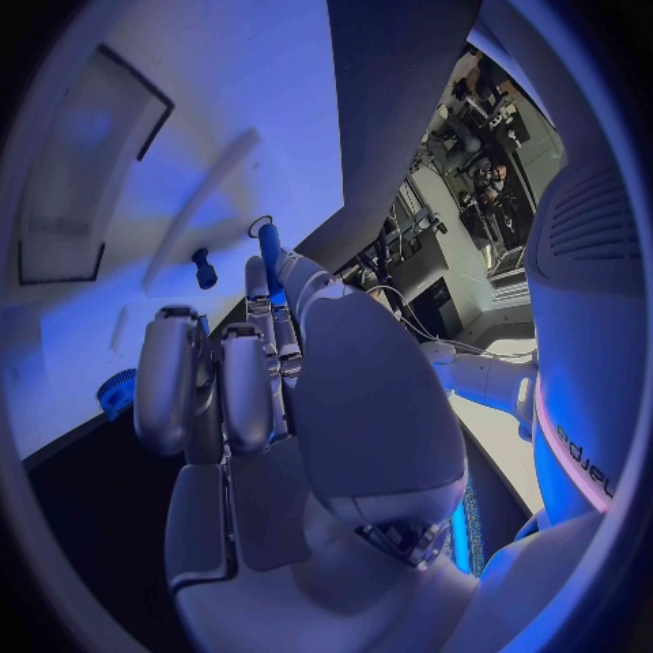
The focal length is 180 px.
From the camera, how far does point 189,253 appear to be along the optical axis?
0.100 meters

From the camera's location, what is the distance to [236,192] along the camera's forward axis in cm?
9.0

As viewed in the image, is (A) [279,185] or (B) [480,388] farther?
(B) [480,388]

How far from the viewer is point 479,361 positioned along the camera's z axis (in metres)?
0.324

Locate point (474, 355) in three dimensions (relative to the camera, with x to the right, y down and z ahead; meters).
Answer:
(0.364, 0.057, 0.345)

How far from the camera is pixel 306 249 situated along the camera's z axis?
275mm

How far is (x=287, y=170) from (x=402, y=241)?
148.6 centimetres

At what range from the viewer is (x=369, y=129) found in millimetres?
120

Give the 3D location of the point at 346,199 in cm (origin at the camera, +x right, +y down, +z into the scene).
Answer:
(3.2, -13.2, 21.6)

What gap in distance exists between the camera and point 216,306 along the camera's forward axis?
0.201 metres

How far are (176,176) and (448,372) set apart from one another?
51.4cm

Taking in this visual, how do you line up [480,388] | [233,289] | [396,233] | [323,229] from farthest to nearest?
[396,233] → [480,388] → [323,229] → [233,289]

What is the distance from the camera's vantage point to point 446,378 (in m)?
0.380

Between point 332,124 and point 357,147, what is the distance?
51mm

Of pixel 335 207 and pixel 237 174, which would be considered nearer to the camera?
pixel 237 174

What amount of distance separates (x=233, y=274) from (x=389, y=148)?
20.3cm

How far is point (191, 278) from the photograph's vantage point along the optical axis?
0.397 ft

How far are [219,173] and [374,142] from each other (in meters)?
0.147

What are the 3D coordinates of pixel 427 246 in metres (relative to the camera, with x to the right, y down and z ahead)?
(0.862, -0.513, 1.287)

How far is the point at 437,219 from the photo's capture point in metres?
1.214

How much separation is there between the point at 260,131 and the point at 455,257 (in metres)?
3.335

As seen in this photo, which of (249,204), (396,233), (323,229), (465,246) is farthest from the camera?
(465,246)

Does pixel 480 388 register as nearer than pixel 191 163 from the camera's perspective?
No
